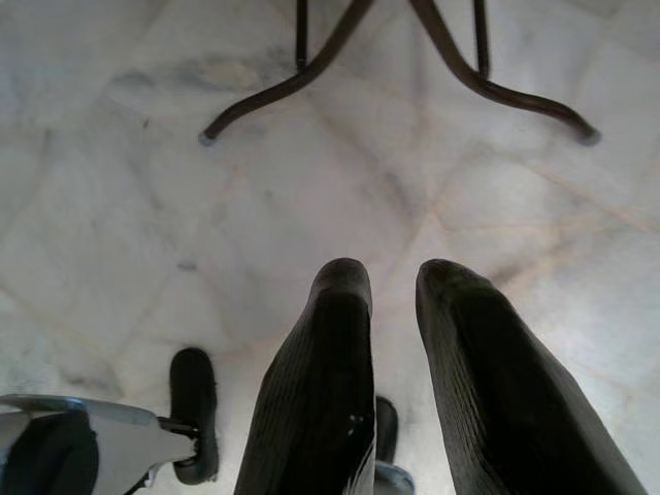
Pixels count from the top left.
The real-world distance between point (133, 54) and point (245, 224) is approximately 46 centimeters.
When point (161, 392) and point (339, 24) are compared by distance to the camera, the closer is point (339, 24).
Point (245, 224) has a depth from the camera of 70 centimeters.
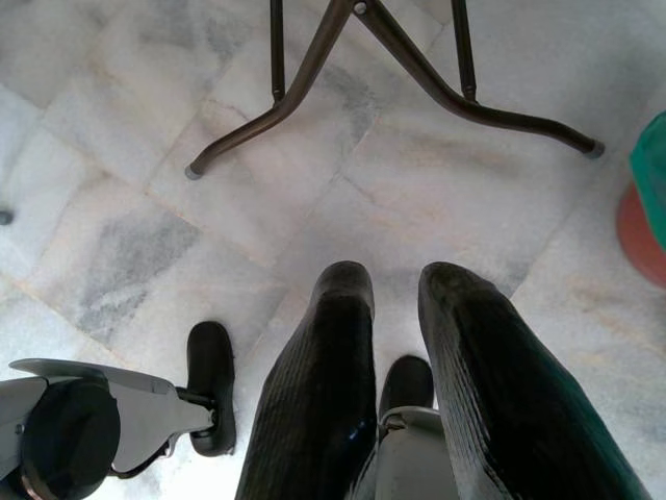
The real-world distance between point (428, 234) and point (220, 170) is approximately 36 centimeters.
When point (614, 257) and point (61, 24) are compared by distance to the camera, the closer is point (614, 257).
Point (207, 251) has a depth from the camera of 70 centimeters.
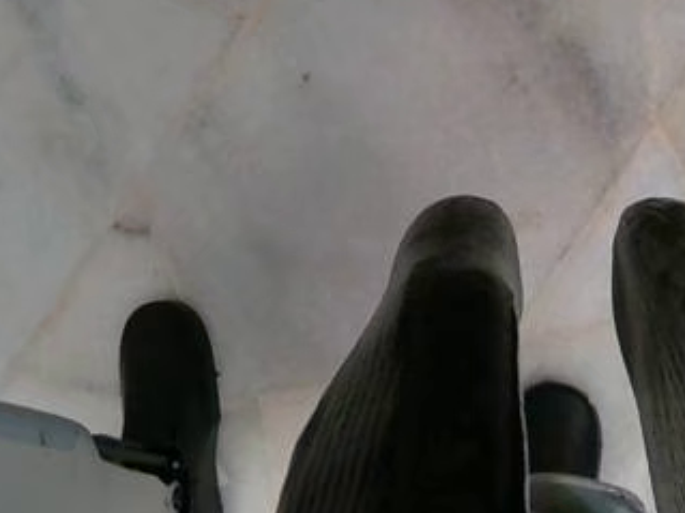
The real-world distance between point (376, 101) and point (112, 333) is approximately 27 centimeters.
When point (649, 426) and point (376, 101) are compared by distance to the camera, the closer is point (649, 426).
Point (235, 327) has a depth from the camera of 69 centimeters.
